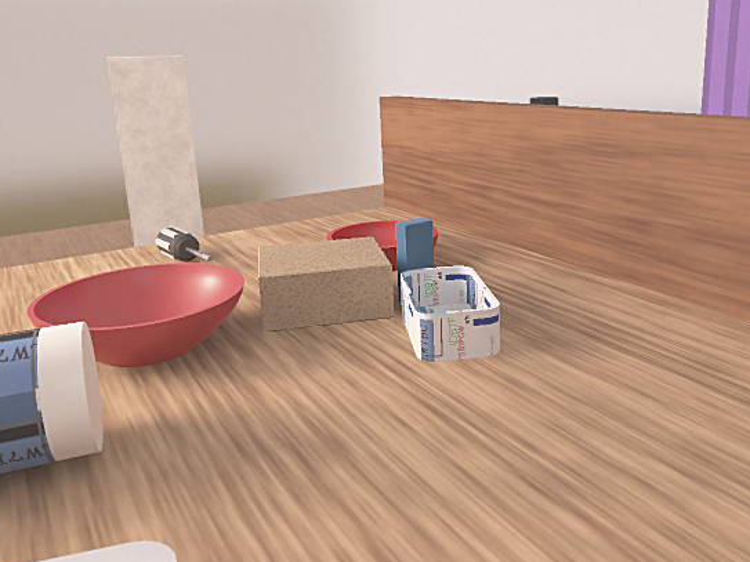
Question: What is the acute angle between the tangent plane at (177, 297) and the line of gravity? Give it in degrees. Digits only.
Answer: 44

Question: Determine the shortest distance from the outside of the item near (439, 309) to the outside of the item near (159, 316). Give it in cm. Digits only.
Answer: 8.9

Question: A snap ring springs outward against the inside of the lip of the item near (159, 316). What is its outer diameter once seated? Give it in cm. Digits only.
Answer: 10.3

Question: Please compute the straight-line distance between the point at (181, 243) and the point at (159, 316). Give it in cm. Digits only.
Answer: 13.5

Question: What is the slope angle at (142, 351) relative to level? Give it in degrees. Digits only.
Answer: 46

